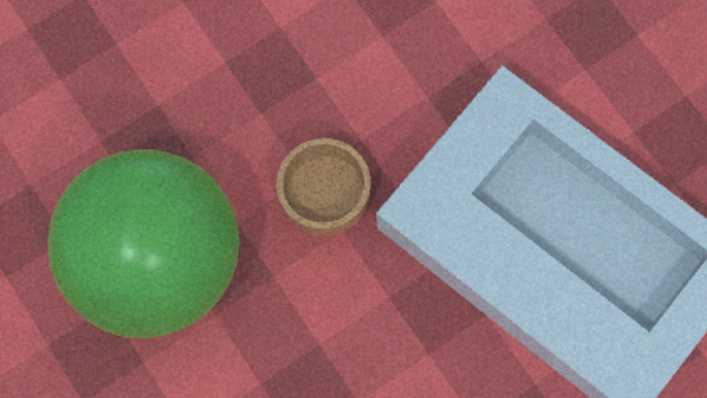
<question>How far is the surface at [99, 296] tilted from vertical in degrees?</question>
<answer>39 deg</answer>
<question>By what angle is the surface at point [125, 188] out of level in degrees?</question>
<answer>21 deg</answer>
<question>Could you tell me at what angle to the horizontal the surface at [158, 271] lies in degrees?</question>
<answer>36 deg</answer>
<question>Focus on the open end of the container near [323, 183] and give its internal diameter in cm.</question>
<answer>3 cm</answer>
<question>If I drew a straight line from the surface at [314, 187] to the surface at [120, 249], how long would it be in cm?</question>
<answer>9 cm</answer>
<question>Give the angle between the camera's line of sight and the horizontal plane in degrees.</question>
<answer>74 deg</answer>
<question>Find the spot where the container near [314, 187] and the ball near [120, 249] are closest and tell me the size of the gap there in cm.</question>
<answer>2 cm</answer>
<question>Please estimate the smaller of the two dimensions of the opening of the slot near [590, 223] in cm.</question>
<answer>4 cm</answer>
